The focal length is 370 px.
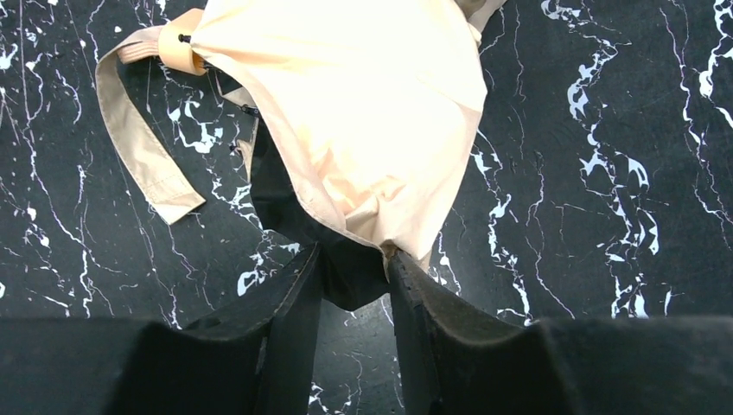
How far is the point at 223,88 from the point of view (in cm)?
27.2

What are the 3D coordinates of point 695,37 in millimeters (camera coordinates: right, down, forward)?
(265, -137, 292)

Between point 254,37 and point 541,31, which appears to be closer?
point 254,37

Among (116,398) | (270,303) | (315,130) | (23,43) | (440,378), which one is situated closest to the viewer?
(116,398)

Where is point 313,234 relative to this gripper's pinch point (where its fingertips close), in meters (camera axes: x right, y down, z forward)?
(-0.016, -0.008, -0.001)

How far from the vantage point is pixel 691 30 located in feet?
0.956

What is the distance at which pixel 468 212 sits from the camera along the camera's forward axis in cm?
28.4

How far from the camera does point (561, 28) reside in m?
0.286

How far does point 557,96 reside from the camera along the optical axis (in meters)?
0.287

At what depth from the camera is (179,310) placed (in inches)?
10.78

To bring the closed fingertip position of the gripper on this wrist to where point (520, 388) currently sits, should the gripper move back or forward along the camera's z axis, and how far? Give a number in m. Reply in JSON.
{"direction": "back", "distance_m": 0.109}

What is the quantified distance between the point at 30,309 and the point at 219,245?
143mm

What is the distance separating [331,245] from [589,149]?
0.249 m

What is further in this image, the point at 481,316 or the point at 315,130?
the point at 315,130

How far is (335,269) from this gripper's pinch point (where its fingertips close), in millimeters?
9

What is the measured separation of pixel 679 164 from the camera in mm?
293

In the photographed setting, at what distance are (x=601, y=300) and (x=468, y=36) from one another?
23.7 centimetres

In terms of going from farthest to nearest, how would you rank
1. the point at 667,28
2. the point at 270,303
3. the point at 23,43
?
the point at 667,28
the point at 23,43
the point at 270,303

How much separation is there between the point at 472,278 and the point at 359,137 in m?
0.175

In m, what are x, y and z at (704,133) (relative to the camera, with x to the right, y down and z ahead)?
(0.274, -0.062, 0.293)

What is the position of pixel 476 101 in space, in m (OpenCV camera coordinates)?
(0.052, -0.049, 0.167)

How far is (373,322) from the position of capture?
0.282 meters

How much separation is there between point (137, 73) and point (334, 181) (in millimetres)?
211

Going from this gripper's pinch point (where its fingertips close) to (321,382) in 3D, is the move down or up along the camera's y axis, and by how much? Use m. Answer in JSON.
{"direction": "down", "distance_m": 0.111}

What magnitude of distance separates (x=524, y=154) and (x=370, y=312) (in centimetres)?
16.9

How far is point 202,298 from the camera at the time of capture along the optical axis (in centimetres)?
27.5

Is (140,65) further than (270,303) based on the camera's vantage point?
Yes
